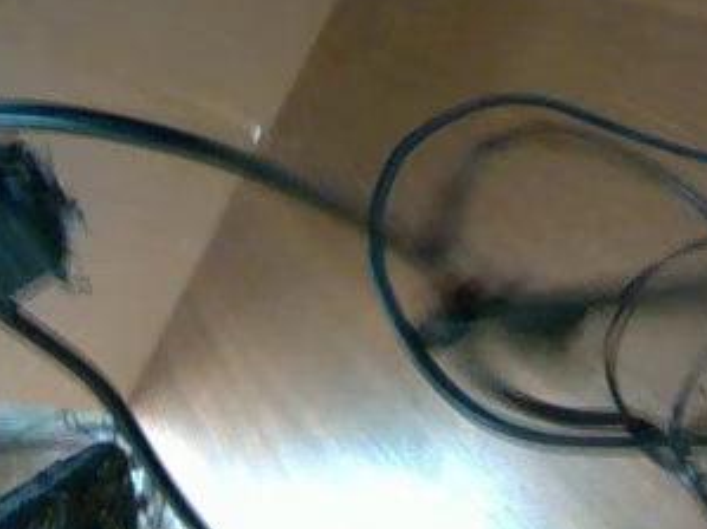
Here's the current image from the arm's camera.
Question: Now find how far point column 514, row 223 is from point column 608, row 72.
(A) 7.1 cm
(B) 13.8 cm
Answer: (B)

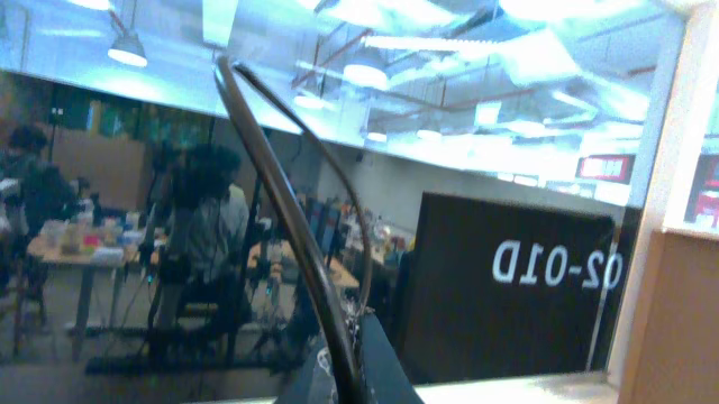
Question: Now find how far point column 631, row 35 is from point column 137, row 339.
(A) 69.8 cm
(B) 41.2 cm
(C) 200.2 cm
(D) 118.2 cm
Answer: (D)

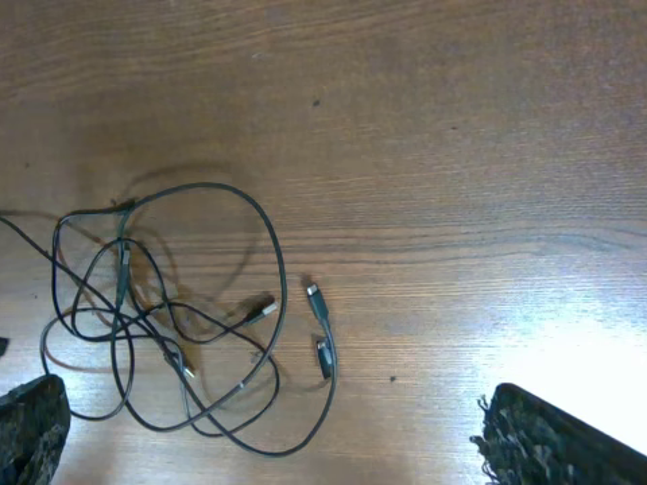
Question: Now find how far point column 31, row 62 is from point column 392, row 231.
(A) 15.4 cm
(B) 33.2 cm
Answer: (B)

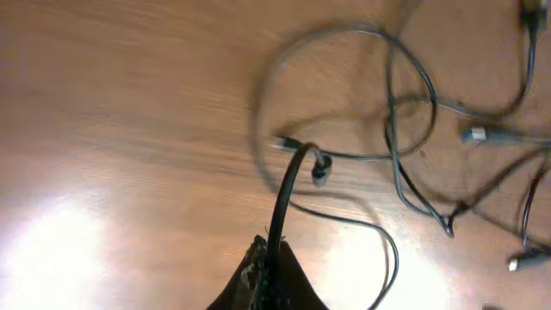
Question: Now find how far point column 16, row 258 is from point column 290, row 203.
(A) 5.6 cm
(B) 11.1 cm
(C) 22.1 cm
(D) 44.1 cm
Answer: (C)

